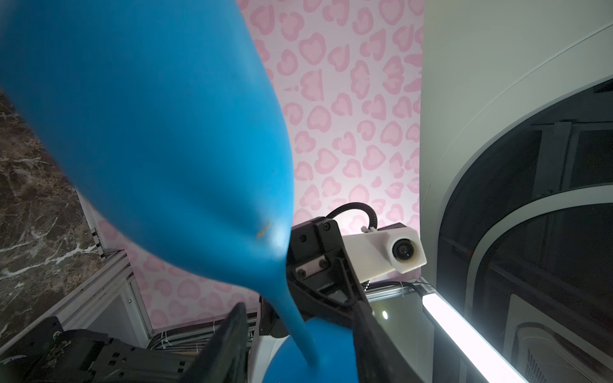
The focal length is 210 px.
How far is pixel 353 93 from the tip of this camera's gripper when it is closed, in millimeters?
628

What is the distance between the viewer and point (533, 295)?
1.53 m

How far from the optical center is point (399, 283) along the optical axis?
74.5cm

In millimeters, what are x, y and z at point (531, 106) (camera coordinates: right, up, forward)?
(1479, 501, 1360)

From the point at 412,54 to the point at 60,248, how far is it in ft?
3.17

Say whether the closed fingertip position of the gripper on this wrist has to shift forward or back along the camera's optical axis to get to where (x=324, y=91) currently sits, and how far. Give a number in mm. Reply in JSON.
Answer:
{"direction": "forward", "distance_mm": 510}

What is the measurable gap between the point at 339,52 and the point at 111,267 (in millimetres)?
818

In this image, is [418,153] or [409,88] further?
[418,153]

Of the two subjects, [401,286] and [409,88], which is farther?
[401,286]

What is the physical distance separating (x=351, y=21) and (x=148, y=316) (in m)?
1.02

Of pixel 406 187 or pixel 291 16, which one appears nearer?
pixel 291 16

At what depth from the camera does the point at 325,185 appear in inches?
26.42

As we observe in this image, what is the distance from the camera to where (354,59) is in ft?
1.94

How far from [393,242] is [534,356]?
2348mm

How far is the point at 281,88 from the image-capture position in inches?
23.13

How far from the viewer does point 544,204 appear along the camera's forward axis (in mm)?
1318

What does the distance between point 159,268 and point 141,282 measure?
72 mm

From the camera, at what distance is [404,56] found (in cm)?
60.4

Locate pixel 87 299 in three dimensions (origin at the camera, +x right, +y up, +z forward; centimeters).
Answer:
(-48.7, -23.3, 49.4)

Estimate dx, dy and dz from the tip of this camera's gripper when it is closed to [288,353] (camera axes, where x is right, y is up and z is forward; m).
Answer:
(-0.005, -0.037, 0.031)

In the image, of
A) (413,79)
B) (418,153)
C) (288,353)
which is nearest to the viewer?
(288,353)

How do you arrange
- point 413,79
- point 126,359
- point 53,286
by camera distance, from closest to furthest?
point 126,359 < point 53,286 < point 413,79

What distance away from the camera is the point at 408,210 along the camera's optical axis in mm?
725

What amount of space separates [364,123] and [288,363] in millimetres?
625

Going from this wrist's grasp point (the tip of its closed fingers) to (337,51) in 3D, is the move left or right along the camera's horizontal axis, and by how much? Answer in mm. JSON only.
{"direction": "right", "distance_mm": 107}

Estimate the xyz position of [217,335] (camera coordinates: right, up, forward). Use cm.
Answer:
(-2.8, -4.6, 7.4)

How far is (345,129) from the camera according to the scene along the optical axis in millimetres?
637
